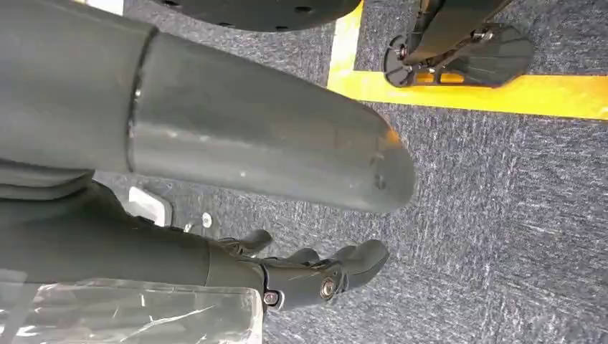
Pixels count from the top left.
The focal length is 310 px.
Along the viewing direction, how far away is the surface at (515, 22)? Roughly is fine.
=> 0.50 metres
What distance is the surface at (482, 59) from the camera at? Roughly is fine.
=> 0.51 metres
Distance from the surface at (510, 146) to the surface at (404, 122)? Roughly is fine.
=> 0.19 metres
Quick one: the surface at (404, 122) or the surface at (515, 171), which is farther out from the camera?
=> The surface at (404, 122)
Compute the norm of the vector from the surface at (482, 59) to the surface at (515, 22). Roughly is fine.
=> 0.07 metres
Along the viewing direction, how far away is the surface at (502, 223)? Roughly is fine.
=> 0.53 metres
